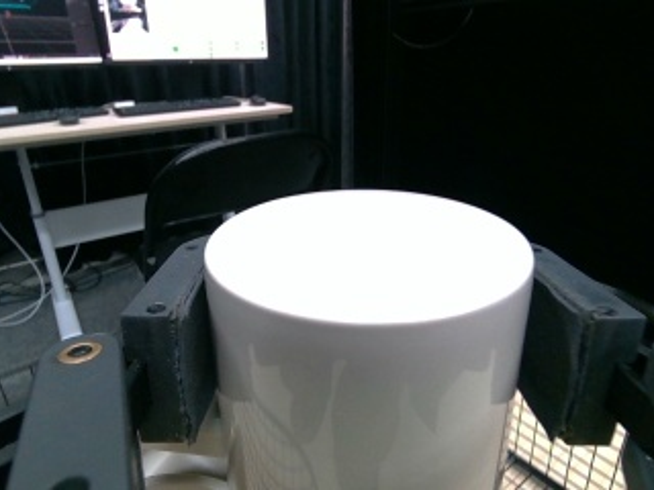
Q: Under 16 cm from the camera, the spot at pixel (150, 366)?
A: yes
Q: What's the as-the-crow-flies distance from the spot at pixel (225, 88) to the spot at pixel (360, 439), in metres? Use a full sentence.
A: Taking depth into account, the spot at pixel (225, 88) and the spot at pixel (360, 439) are 2.036 m apart.
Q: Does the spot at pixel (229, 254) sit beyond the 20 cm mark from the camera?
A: no
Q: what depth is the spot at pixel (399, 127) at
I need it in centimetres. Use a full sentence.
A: In this image, the depth of the spot at pixel (399, 127) is roughly 149.3 cm.
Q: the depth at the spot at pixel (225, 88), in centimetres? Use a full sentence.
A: Looking through the camera, the spot at pixel (225, 88) is about 192.1 cm away.
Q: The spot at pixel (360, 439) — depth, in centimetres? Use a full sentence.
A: From where the picture was taken, the spot at pixel (360, 439) is about 6.5 cm away.
